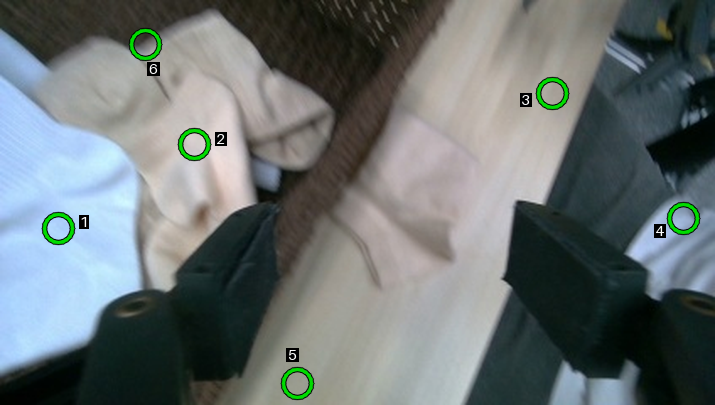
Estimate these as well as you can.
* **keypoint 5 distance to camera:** 24.8 centimetres
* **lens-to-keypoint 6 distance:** 24.7 centimetres
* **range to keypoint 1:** 21.3 centimetres
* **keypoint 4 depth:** 38.4 centimetres
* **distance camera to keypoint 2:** 21.7 centimetres
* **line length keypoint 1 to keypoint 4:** 54.7 centimetres
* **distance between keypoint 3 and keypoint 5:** 31.4 centimetres
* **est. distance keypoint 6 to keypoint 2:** 9.2 centimetres
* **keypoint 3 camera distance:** 32.1 centimetres
